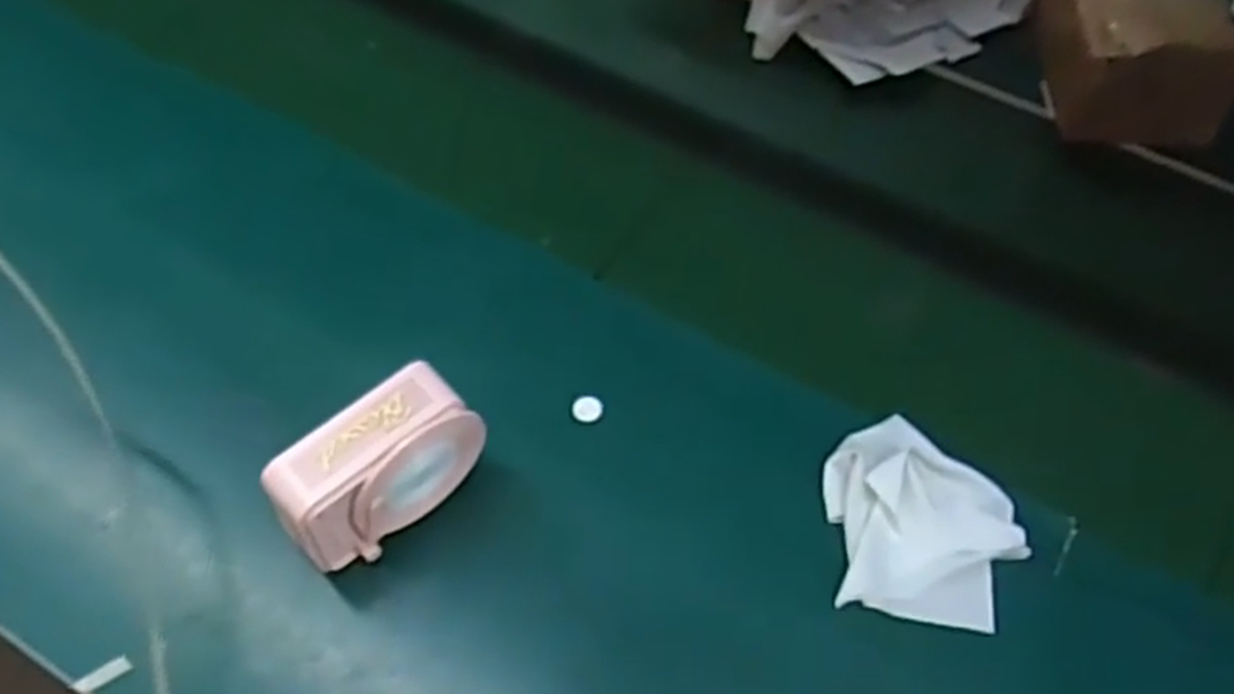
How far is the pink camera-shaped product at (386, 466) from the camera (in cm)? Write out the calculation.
Edges: (291, 538), (458, 395)
Physical size ~ 14.4 cm
Apparent size = sqrt((458 - 291)**2 + (538 - 395)**2) = 220 px
Focal length ~ 1040 px
Depth = focal length * physical size / apparent size = 1040 * 14.4 / 220 = 68.1 cm
